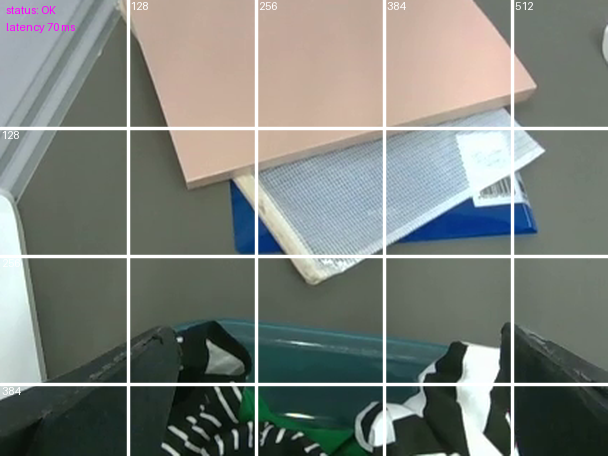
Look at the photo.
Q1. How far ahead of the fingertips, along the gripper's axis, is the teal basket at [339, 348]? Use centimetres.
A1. About 8.5cm

